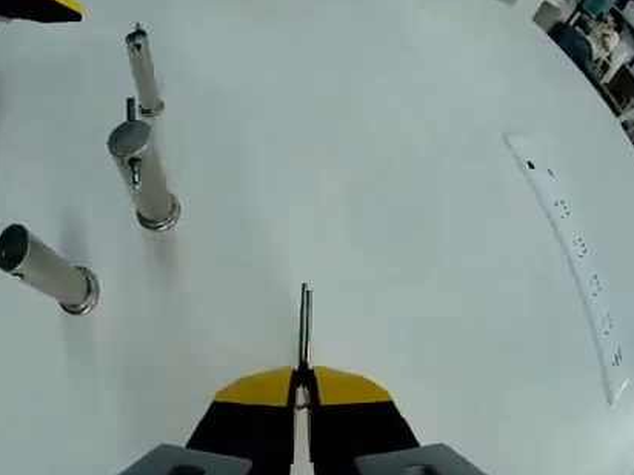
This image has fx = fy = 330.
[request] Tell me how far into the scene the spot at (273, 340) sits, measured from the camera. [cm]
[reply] 15.8 cm from the camera.
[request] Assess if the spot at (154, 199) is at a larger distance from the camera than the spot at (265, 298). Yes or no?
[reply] no
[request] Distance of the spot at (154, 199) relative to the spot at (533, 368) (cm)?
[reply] I'd say 26.6 cm.
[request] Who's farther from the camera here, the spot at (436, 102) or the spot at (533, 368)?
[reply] Probably the spot at (436, 102).
